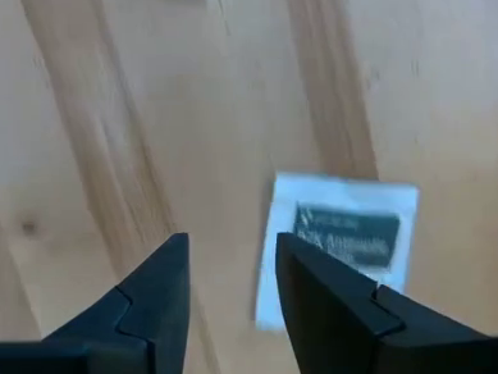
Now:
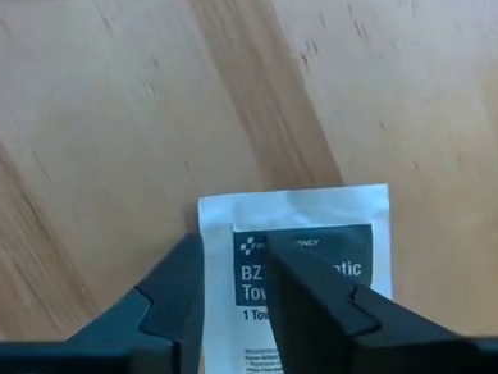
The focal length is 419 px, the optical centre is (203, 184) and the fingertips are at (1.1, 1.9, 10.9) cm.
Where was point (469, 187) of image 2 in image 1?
[475, 199]
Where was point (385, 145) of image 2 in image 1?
[418, 159]
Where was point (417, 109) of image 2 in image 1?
[447, 137]
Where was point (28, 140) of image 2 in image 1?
[155, 108]
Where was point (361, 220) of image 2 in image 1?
[393, 213]
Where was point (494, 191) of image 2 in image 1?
[493, 206]
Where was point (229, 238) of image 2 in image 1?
[294, 210]
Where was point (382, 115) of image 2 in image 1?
[419, 138]
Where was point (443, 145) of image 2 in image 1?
[462, 166]
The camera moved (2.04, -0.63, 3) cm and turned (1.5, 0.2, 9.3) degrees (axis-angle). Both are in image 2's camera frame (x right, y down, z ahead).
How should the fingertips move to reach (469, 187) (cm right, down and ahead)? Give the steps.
Same point in image 1: (475, 199)
Lens distortion: small
Corrected for the turn = (475, 199) rotated by (-1.5, -0.2, -9.3) degrees = (473, 166)
Shift in y = 166 - 187 = -21 px
Pixels from centre = 166 - 184 = -18 px
Depth = (focal length * move down - pixels from centre * move ahead) / shift = (419 * (-0.63) - (-18) * 3) / (-21) = (-263.97 - (-54)) / (-21) = -209.97 / (-21) = 10.0 cm
Right of the camera = (x - centre x) * depth / focal length = (469 - 203) * 10.0 / 419 = 6.3 cm
Down from the camera = (y - centre y) * depth / focal length = (187 - 184) * 10.0 / 419 = 0.1 cm
From the fingertips = (right, down, depth) - fingertips = (6.3, 0.1, 10.0) - (1.1, 1.9, 10.9) = (5.2, -1.8, -0.9) cm
Is that point where the fingertips would close? no
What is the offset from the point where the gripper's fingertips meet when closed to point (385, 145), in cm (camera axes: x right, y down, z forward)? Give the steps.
Same point in image 1: (418, 159)
Lens distortion: small
Corrected for the turn = (418, 159) rotated by (-1.5, -0.2, -9.3) degrees = (410, 136)
Shift in x = 410 - 385 = 25 px
Pixels from centre = 410 - 203 = 207 px
Depth = (focal length * move right - pixels from centre * move ahead) / shift = (419 * 2.04 - 207 * 3) / 25 = (854.76 - 621) / 25 = 233.76 / 25 = 9.4 cm
Right of the camera = (x - centre x) * depth / focal length = (385 - 203) * 9.4 / 419 = 4.1 cm
Down from the camera = (y - centre y) * depth / focal length = (145 - 184) * 9.4 / 419 = -0.9 cm
From the fingertips = (right, down, depth) - fingertips = (4.1, -0.9, 9.4) - (1.1, 1.9, 10.9) = (3.0, -2.8, -1.5) cm
Is that point where the fingertips would close? no
